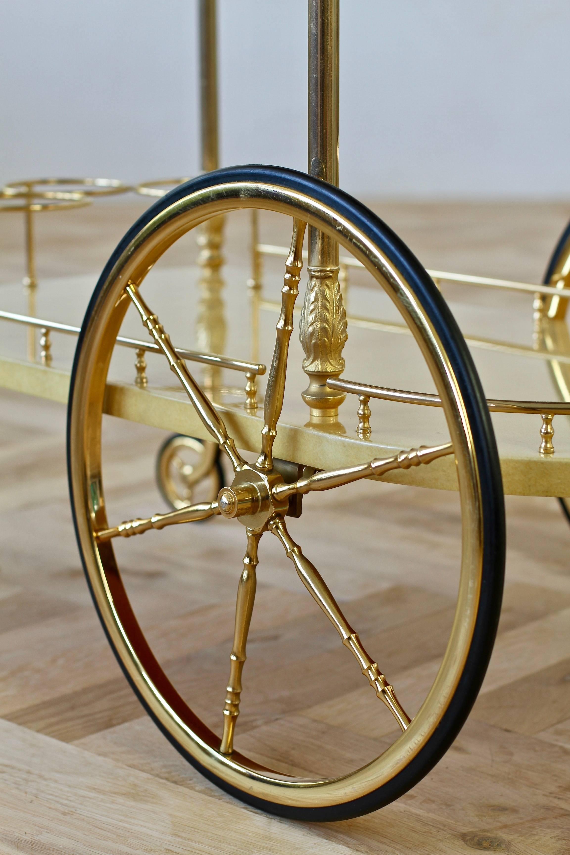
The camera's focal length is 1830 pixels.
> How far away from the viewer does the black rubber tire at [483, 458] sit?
About 73.8 cm.
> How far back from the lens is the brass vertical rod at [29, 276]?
About 122.8 cm.
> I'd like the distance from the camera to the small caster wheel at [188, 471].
About 137.1 cm.
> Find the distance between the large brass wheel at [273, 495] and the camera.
About 84.2 cm.
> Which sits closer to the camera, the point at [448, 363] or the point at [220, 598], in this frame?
The point at [448, 363].
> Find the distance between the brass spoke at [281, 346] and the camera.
About 82.4 cm.
